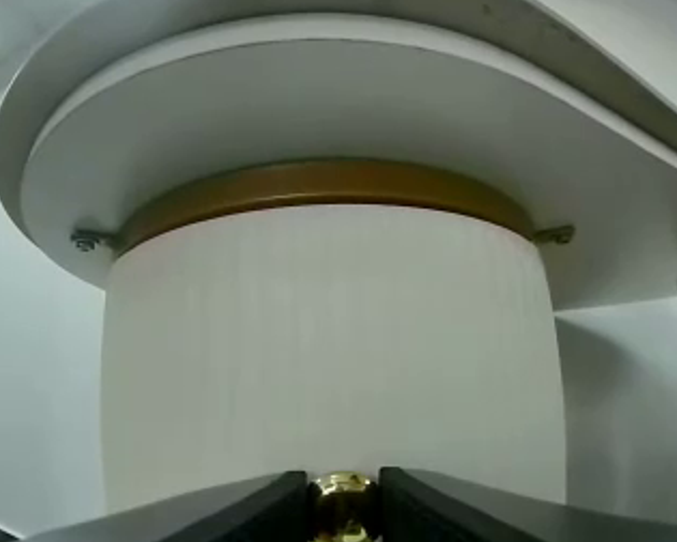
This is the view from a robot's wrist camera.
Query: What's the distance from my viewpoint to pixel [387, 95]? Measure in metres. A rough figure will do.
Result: Approximately 0.12 m.
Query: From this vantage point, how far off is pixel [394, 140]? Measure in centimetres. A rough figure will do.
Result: 13 cm.
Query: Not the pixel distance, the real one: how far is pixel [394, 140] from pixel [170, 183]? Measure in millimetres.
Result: The distance is about 101 mm.
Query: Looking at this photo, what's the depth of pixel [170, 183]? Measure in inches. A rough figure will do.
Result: That's 6 in.
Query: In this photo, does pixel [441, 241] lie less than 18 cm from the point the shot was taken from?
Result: yes
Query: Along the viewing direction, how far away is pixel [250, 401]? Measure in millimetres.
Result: I'd estimate 103 mm.
